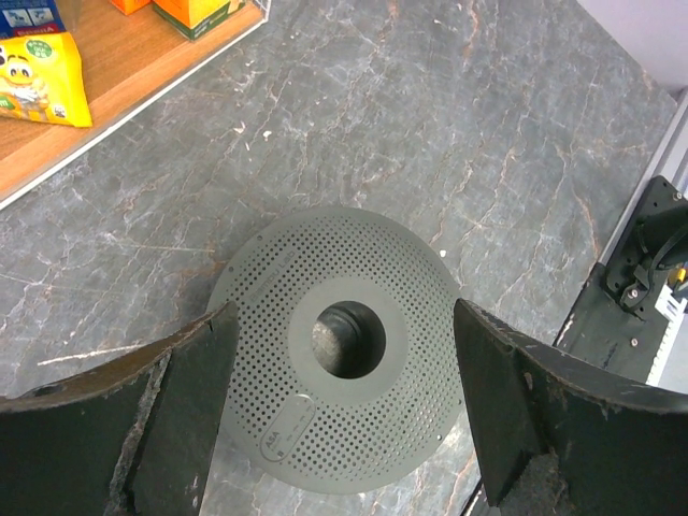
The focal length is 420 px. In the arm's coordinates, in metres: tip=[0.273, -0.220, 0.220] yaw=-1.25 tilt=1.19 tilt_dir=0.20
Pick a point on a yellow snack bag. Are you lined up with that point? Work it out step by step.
Yellow snack bag: at (41, 85)
Spot straight below the gripper: (286, 350)
Error right in the image ≈ -0.185 m
Error up in the image ≈ 0.187 m
Image right, in the arm's axes = (cos(yaw), sin(yaw)) = (cos(-1.25), sin(-1.25)) = (0.315, -0.949)
Image up, in the arm's axes = (-sin(yaw), cos(yaw)) = (0.949, 0.315)
Move = error right × image right + error up × image up = -0.185 × (0.315, -0.949) + 0.187 × (0.949, 0.315) = (0.119, 0.234) m
Target = tip + move = (0.273, -0.220) + (0.119, 0.234) = (0.392, 0.014) m
Length of the move = √(0.119² + 0.234²) = 0.263 m
Lined up (within 0.02 m)? 0.263 ≥ 0.02, so no
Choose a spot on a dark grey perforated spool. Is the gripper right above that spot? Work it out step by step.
Dark grey perforated spool: at (326, 432)
Spot straight below the gripper: (286, 350)
Error right in the image ≈ 0.029 m
Error up in the image ≈ -0.052 m
Image right, in the arm's axes = (cos(yaw), sin(yaw)) = (cos(-1.25), sin(-1.25)) = (0.315, -0.949)
Image up, in the arm's axes = (-sin(yaw), cos(yaw)) = (0.949, 0.315)
Move = error right × image right + error up × image up = 0.029 × (0.315, -0.949) + (-0.052) × (0.949, 0.315) = (-0.040, -0.044) m
Target = tip + move = (0.273, -0.220) + (-0.040, -0.044) = (0.233, -0.264) m
Length of the move = √((-0.040)² + (-0.044)²) = 0.059 m
Lined up (within 0.02 m)? 0.059 ≥ 0.02, so no
